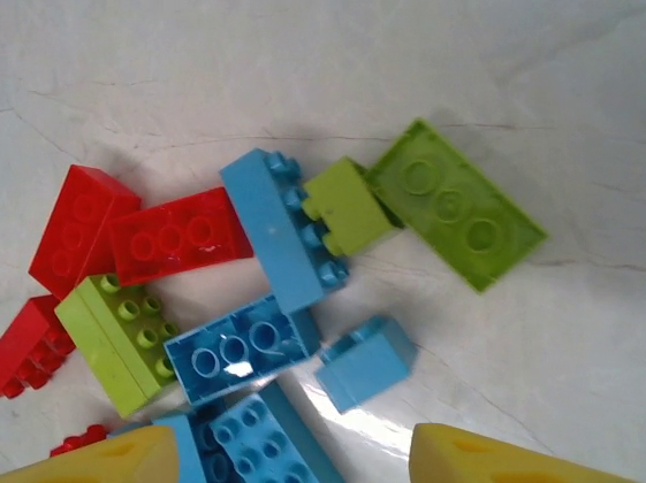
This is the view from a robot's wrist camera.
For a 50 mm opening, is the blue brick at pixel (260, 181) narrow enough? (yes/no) yes
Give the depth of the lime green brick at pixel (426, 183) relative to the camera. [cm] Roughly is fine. Its depth is about 17 cm.
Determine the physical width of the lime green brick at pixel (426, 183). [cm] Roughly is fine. Roughly 3 cm.
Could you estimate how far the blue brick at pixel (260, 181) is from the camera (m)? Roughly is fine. It's roughly 0.17 m from the lens.
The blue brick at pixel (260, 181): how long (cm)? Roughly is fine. 6 cm end to end.
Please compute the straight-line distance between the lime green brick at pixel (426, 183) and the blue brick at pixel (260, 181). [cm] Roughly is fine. 6 cm
